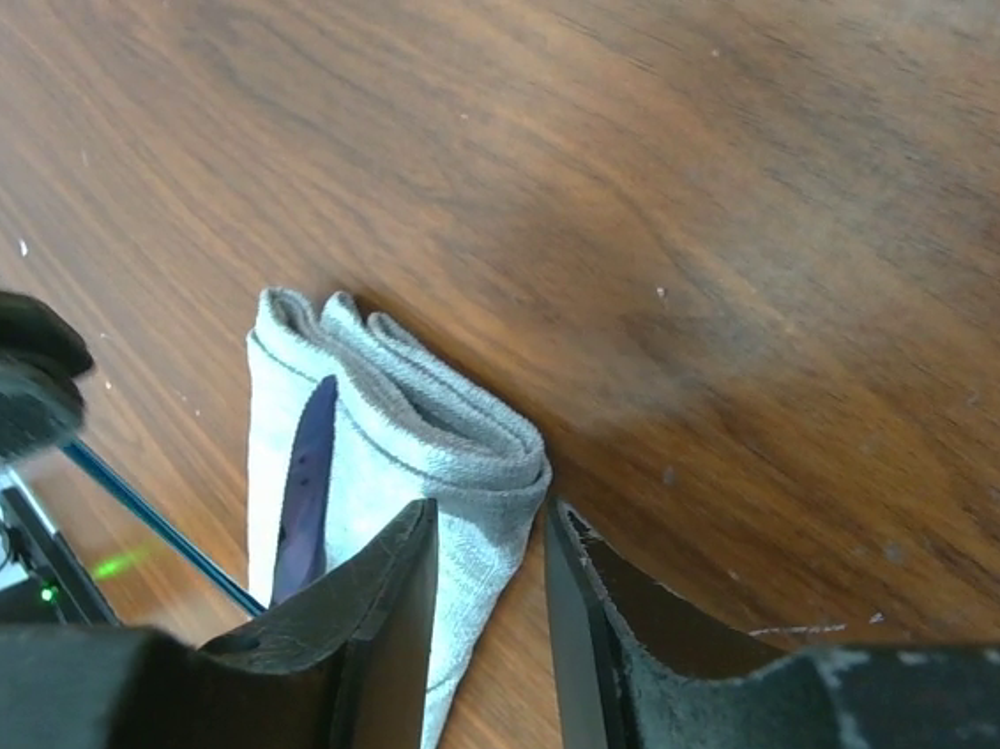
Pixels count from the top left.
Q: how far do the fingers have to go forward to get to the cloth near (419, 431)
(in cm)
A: 1.2 centimetres
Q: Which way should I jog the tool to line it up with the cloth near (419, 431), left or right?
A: Left
